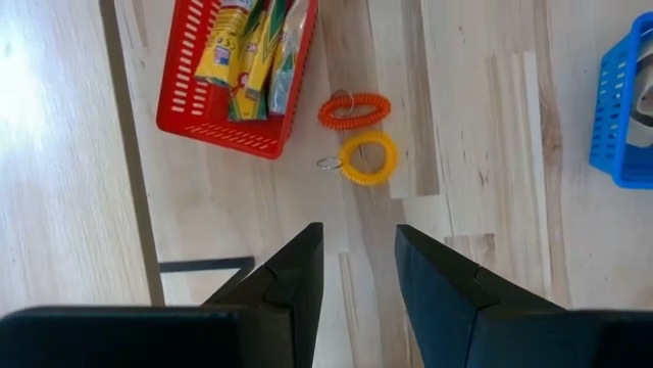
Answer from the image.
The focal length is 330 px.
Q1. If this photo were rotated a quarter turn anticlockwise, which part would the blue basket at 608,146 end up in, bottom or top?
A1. Top

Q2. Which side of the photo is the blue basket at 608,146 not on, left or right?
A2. Left

